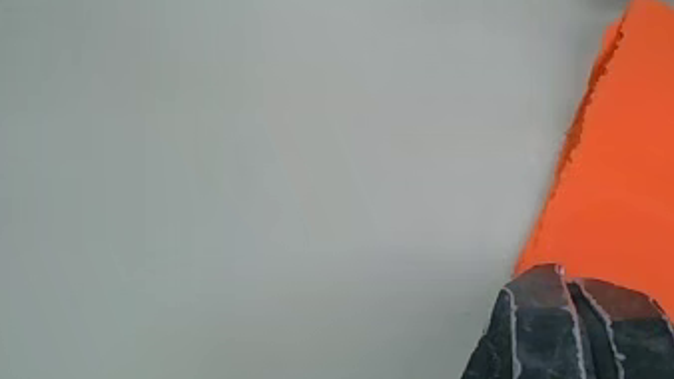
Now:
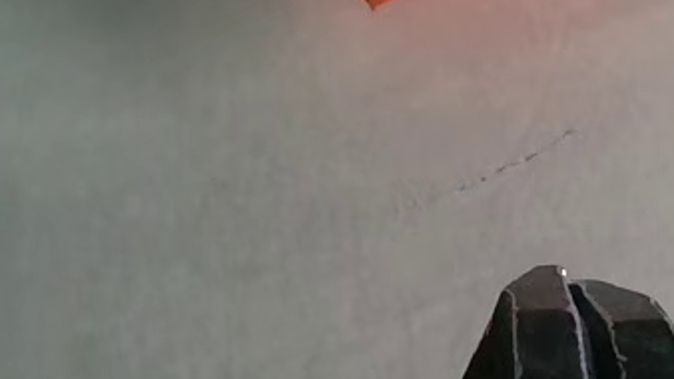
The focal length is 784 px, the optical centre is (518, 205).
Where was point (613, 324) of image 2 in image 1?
on the gripper
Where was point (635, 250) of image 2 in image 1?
out of view
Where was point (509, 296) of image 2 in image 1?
on the gripper
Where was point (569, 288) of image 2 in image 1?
on the gripper
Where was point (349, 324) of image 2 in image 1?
out of view
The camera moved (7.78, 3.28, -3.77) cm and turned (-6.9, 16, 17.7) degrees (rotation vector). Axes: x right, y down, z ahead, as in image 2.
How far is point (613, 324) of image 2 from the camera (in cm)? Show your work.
Match in image 1: it moves with the camera, so can't triangulate
Depth ~ 7.8 cm
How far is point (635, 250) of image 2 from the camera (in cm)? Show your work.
Match in image 1: out of view, so can't triangulate
Depth ~ 15.8 cm
